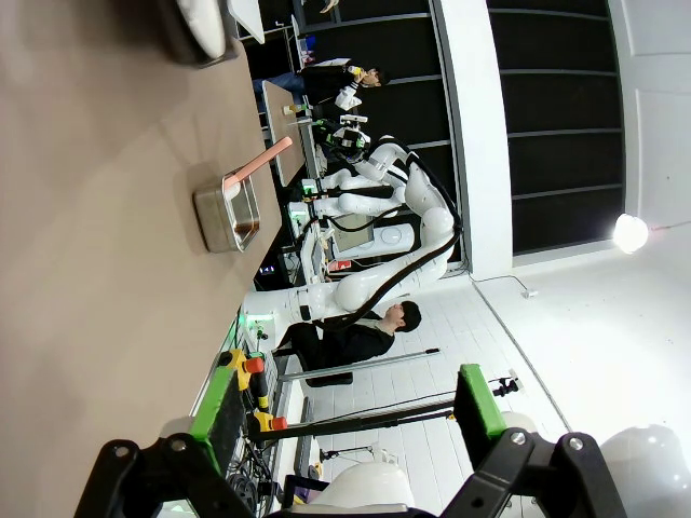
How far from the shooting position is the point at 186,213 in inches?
21.48

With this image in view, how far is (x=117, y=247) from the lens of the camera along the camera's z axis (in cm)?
35.9

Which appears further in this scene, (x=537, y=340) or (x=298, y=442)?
(x=537, y=340)

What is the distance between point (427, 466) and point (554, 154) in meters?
4.141

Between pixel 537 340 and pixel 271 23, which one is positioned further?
pixel 271 23

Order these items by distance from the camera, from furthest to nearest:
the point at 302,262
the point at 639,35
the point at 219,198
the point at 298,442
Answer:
1. the point at 639,35
2. the point at 302,262
3. the point at 298,442
4. the point at 219,198

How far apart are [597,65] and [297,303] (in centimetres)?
540.7

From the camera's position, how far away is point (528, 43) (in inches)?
159.52

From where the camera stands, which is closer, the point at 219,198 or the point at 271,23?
the point at 219,198

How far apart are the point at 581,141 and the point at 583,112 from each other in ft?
1.333

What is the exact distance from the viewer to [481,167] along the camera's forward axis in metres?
4.593

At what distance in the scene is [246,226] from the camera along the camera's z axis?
0.742 m

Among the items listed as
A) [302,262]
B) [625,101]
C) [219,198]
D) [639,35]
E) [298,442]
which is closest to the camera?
[219,198]

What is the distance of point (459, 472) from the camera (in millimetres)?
2453

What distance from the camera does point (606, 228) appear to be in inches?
191.14

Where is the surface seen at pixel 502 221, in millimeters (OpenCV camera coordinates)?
(2072, -569, 4821)

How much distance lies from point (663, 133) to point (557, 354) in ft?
10.394

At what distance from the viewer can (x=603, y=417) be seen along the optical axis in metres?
2.411

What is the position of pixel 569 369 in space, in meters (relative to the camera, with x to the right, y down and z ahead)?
(2.016, 0.932, 3.022)

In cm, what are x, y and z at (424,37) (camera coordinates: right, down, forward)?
(102.2, -288.0, 430.6)

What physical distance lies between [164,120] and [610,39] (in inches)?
234.79

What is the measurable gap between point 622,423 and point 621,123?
417.3cm

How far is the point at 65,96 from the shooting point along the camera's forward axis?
281 millimetres
